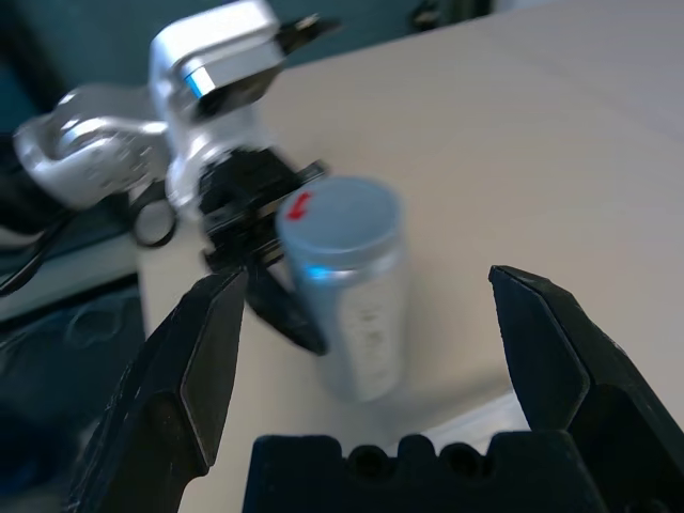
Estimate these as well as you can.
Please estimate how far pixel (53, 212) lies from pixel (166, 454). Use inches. roughly 9.9 in
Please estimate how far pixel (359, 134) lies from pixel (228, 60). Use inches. roughly 15.6 in
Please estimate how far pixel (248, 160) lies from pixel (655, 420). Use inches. roughly 7.7 in
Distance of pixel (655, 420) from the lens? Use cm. roughly 6.8 cm
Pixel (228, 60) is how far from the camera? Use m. roughly 0.185 m
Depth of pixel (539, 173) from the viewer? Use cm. roughly 47.6 cm
